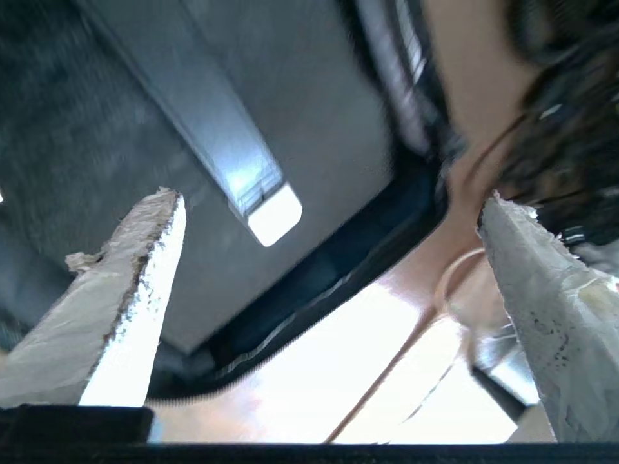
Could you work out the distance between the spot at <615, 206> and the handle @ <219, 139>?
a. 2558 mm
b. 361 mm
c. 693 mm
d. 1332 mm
c. 693 mm
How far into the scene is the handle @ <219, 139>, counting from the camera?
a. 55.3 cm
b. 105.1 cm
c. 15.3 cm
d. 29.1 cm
c. 15.3 cm
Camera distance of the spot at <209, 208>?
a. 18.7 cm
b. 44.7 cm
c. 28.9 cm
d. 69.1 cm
a. 18.7 cm
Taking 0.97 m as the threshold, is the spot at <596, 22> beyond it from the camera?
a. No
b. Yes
a. No
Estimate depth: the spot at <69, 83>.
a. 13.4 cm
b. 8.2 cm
a. 13.4 cm
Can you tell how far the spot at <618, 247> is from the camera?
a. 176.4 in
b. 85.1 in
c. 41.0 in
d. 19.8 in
d. 19.8 in
